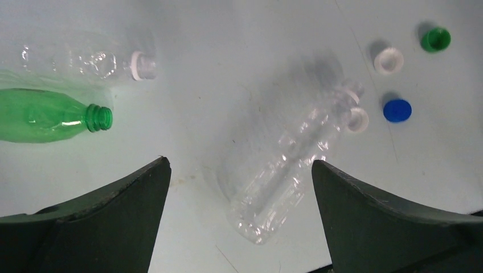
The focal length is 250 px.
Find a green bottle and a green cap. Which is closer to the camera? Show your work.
Green bottle: pixel (44, 116), depth ≈ 25.2 cm
Green cap: pixel (437, 38), depth ≈ 31.3 cm
Depths: 25.2 < 31.3
Closer: green bottle
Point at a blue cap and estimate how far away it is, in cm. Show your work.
Location: (398, 110)
Edges: (397, 99), (397, 121)
Size in the image = 121 - 99 = 22 px
Physical size ≈ 2.9 cm
Distance from the camera = focal length × physical size / size in the image = 250 × 2.9 / 22 = 33.0 cm
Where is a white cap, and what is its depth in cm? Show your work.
Location: (389, 59)
Edges: (374, 61), (403, 61)
Size in the image = 403 - 374 = 29 px
Physical size ≈ 3.5 cm
Distance from the camera = focal length × physical size / size in the image = 250 × 3.5 / 29 = 30.2 cm
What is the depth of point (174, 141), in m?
0.304
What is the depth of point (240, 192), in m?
0.308
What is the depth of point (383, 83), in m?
0.315
